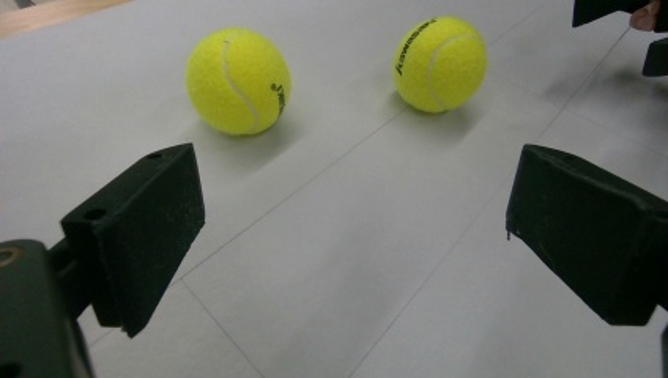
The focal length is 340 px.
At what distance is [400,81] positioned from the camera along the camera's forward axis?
0.247 m

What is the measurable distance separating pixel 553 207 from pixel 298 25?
1.065 ft

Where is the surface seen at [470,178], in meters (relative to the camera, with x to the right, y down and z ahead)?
(0.093, -0.007, 0.233)

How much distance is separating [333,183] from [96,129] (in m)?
0.167

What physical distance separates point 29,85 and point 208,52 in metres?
0.170

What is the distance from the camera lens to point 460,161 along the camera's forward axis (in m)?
0.242

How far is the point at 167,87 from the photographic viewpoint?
268 mm

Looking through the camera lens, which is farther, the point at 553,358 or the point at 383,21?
the point at 383,21

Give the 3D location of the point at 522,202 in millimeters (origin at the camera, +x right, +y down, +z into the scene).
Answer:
(49, 3, 88)

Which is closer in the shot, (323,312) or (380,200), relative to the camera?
(323,312)

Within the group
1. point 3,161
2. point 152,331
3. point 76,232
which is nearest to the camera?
point 76,232

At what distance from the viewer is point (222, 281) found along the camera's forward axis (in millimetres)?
174

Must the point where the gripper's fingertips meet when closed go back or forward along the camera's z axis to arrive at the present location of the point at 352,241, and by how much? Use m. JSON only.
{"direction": "forward", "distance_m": 0.087}

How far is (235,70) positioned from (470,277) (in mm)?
175

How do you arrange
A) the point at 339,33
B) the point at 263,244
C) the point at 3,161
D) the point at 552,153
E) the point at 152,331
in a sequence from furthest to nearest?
the point at 339,33
the point at 3,161
the point at 263,244
the point at 152,331
the point at 552,153

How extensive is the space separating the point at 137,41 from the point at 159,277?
0.309 m

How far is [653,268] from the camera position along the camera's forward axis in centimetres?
6.2

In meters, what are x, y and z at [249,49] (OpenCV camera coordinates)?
(-0.049, -0.081, 0.199)

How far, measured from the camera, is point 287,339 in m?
0.159

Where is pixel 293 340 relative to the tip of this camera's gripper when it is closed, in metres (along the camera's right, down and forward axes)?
(-0.023, 0.075, 0.051)

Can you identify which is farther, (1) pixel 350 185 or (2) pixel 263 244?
(1) pixel 350 185

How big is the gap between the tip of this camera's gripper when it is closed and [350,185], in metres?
0.113

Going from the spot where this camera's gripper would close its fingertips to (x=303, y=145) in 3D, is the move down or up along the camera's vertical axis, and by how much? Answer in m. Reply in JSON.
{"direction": "up", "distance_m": 0.026}

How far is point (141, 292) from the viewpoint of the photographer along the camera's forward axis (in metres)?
0.068

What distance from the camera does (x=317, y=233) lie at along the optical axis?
196mm

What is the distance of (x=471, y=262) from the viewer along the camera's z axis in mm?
193

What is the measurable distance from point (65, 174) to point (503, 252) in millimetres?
267
